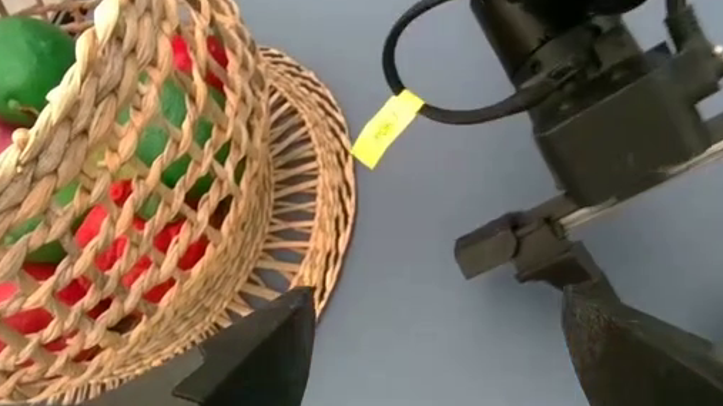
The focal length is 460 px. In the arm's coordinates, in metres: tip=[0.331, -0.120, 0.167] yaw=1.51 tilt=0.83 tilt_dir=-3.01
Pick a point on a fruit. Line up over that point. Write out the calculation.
Fruit: at (23, 50)
Where the gripper would land: (474, 393)
Offset right in the image: about -0.254 m
Offset up in the image: about 0.190 m
Image right, in the arm's axes = (cos(yaw), sin(yaw)) = (cos(1.51), sin(1.51)) = (0.061, 0.998)
Image up, in the arm's axes = (-sin(yaw), cos(yaw)) = (-0.998, 0.061)
Move = offset right * image right + offset up * image up = -0.254 * (0.061, 0.998) + 0.190 * (-0.998, 0.061) = (-0.205, -0.242) m
New position = tip + move = (0.331, -0.120) + (-0.205, -0.242) = (0.126, -0.362) m
Distance to move = sqrt((-0.205)^2 + (-0.242)^2) = 0.317 m
Lined up already (within 0.02 m)? 0.317 >= 0.02, so no
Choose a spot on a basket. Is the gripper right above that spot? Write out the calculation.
Basket: at (146, 306)
Where the gripper would land: (474, 393)
Offset right in the image: about -0.156 m
Offset up in the image: about 0.035 m
Image right, in the arm's axes = (cos(yaw), sin(yaw)) = (cos(1.51), sin(1.51)) = (0.061, 0.998)
Image up, in the arm's axes = (-sin(yaw), cos(yaw)) = (-0.998, 0.061)
Move = offset right * image right + offset up * image up = -0.156 * (0.061, 0.998) + 0.035 * (-0.998, 0.061) = (-0.044, -0.154) m
New position = tip + move = (0.331, -0.120) + (-0.044, -0.154) = (0.287, -0.274) m
Distance to move = sqrt((-0.044)^2 + (-0.154)^2) = 0.160 m
Lined up (within 0.02 m)? 0.160 >= 0.02, so no
